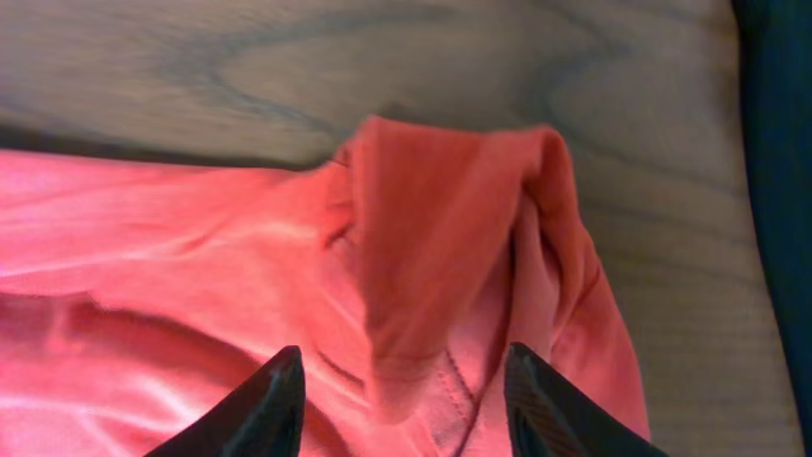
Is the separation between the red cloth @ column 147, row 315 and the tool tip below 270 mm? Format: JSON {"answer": true}
